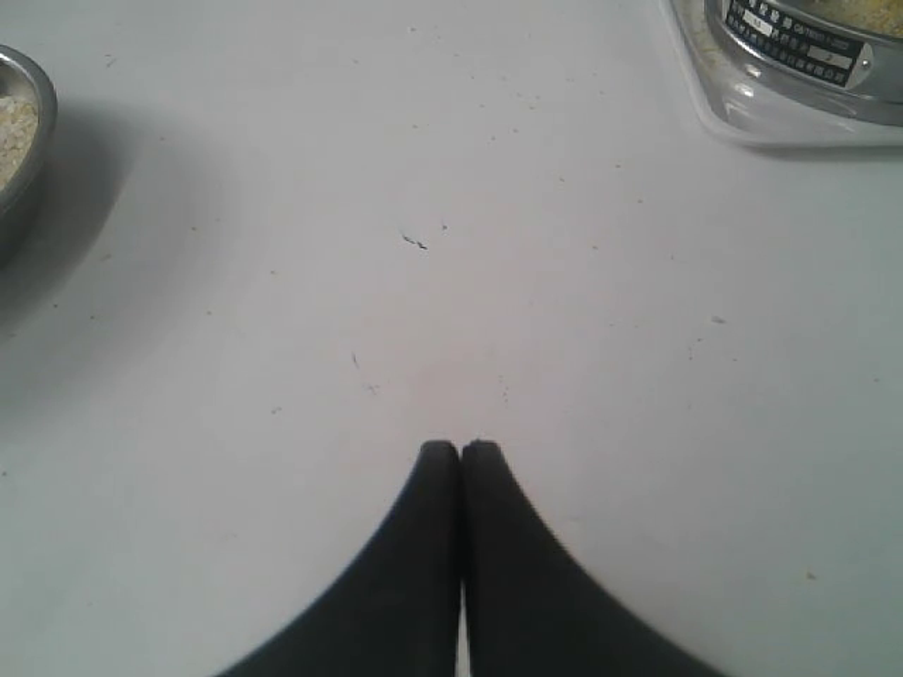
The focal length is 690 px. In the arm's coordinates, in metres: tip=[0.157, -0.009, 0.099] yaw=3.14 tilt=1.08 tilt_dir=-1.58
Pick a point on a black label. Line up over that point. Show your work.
Black label: at (797, 35)
Spot straight below the gripper: (452, 664)
Offset right in the image: about 0.172 m
Offset up in the image: about 0.277 m
Image right, in the arm's axes = (cos(yaw), sin(yaw)) = (cos(3.14), sin(3.14)) = (-1.000, 0.002)
Image up, in the arm's axes = (-sin(yaw), cos(yaw)) = (-0.002, -1.000)
Move = offset right * image right + offset up * image up = 0.172 * (-1.000, 0.002) + 0.277 * (-0.002, -1.000) = (-0.173, -0.277) m
Target = tip + move = (0.157, -0.009) + (-0.173, -0.277) = (-0.016, -0.286) m
Distance to move = sqrt((-0.173)^2 + (-0.277)^2) = 0.327 m
Lined up before moving (within 0.02 m)? 0.327 >= 0.02, so no
